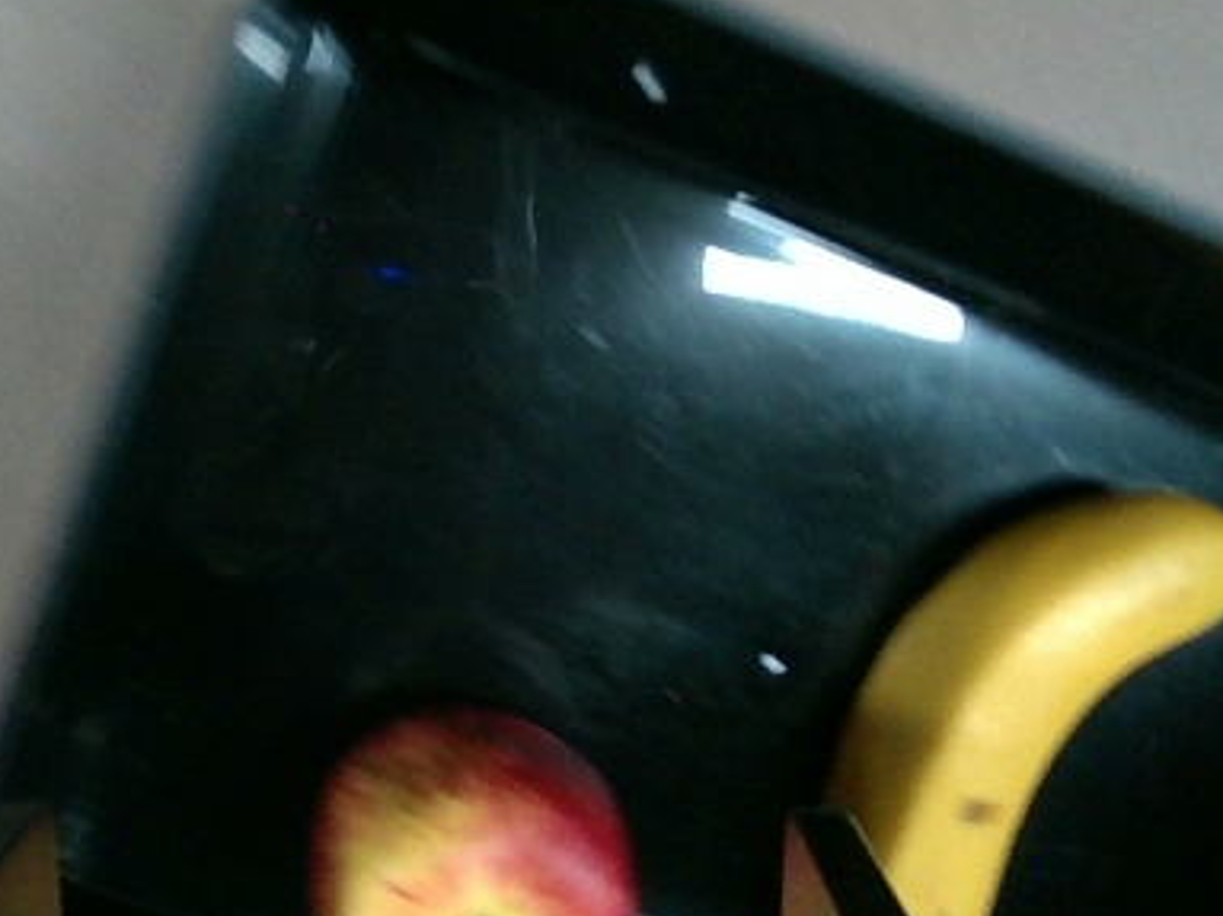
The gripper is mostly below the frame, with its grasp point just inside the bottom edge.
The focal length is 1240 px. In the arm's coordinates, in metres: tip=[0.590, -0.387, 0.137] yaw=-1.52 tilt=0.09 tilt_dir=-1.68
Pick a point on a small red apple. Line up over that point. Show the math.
Small red apple: pixel (470, 850)
Spot straight below the gripper: (407, 609)
Error right in the image ≈ 0.010 m
Error up in the image ≈ -0.032 m
Image right, in the arm's axes = (cos(yaw), sin(yaw)) = (cos(-1.52), sin(-1.52)) = (0.051, -0.999)
Image up, in the arm's axes = (-sin(yaw), cos(yaw)) = (0.999, 0.051)
Move = error right * image right + error up * image up = 0.010 * (0.051, -0.999) + (-0.032) * (0.999, 0.051) = (-0.031, -0.012) m
New position = tip + move = (0.590, -0.387) + (-0.031, -0.012) = (0.559, -0.399) m
Distance to move = sqrt((-0.031)^2 + (-0.012)^2) = 0.033 m
Lined up before moving (within 0.02 m)? 0.033 >= 0.02, so no
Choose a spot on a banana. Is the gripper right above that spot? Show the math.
Banana: pixel (1109, 579)
Spot straight below the gripper: (407, 609)
Error right in the image ≈ 0.157 m
Error up in the image ≈ 0.010 m
Image right, in the arm's axes = (cos(yaw), sin(yaw)) = (cos(-1.52), sin(-1.52)) = (0.051, -0.999)
Image up, in the arm's axes = (-sin(yaw), cos(yaw)) = (0.999, 0.051)
Move = error right * image right + error up * image up = 0.157 * (0.051, -0.999) + 0.010 * (0.999, 0.051) = (0.018, -0.156) m
New position = tip + move = (0.590, -0.387) + (0.018, -0.156) = (0.608, -0.543) m
Distance to move = sqrt(0.018^2 + (-0.156)^2) = 0.157 m
Lined up (within 0.02 m)? 0.157 >= 0.02, so no
